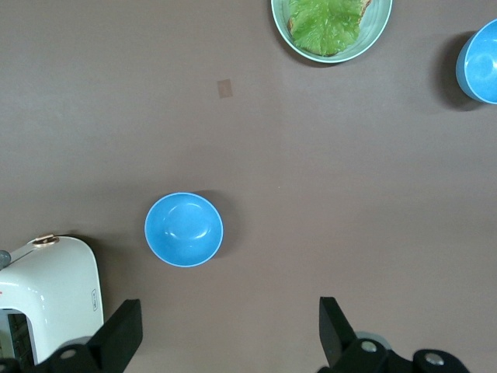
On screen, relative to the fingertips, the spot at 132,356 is lower.
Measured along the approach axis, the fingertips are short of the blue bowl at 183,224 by 39.6 centimeters.
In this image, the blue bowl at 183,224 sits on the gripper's left.
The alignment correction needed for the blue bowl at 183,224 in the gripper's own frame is 11.6 centimeters to the left and 3.8 centimeters down.
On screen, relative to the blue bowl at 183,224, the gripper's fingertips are lower.
